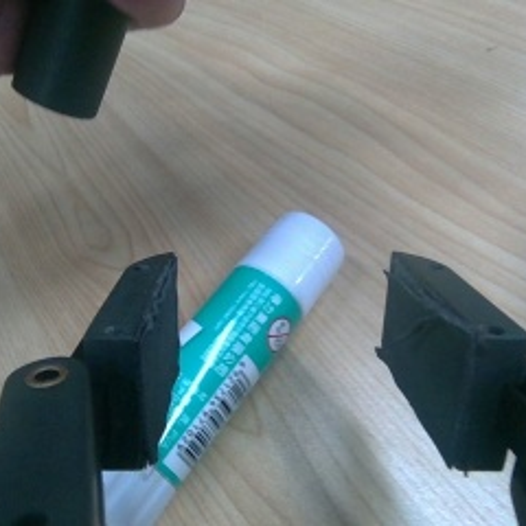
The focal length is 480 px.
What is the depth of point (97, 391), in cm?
7.0
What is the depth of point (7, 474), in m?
0.050
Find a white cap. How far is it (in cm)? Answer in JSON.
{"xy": [296, 253], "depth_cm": 14.0}
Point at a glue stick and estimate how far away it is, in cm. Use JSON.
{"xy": [235, 334], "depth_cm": 12.5}
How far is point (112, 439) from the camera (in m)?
0.072
